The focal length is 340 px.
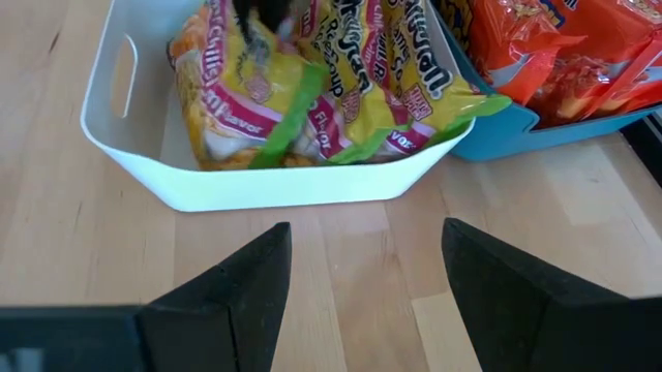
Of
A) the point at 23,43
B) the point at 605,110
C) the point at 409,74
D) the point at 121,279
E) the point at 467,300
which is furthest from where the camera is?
the point at 23,43

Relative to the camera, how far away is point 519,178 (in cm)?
26.3

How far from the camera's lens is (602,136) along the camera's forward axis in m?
0.296

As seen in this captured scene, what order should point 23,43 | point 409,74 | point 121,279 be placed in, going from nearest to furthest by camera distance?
point 409,74 < point 121,279 < point 23,43

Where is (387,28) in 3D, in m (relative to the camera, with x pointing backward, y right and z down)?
(-0.194, 0.033, -0.091)

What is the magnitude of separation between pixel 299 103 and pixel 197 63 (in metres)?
0.071

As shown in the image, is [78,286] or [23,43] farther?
[23,43]

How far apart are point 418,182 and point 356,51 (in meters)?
0.114

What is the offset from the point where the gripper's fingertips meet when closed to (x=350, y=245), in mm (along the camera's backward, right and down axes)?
(-110, 3, 20)

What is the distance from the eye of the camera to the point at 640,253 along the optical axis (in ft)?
0.796

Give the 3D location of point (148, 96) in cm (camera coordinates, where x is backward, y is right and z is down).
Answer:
(-22.4, -12.1, -5.9)

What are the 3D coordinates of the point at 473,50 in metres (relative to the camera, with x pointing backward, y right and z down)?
(-0.202, 0.086, -0.082)

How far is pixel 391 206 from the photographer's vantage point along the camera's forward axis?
237mm

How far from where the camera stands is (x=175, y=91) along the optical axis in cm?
25.9

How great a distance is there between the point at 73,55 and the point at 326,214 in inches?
9.46

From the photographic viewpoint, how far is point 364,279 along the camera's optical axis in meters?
0.210

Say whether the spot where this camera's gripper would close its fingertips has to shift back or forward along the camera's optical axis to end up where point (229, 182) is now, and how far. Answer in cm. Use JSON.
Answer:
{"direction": "forward", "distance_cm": 6.6}

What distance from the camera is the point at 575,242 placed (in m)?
0.241

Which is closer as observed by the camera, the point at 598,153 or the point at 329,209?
the point at 329,209

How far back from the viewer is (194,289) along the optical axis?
0.212ft

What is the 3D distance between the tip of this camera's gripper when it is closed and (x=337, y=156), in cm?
7.6

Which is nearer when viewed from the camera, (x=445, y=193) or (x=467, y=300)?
(x=467, y=300)

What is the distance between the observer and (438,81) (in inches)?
6.41

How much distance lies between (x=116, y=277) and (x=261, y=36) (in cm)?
15.8

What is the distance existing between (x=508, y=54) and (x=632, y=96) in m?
0.120

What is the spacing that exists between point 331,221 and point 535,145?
16.6 cm

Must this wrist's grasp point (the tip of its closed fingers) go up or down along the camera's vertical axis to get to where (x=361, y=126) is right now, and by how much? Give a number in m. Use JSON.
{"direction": "up", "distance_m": 0.048}
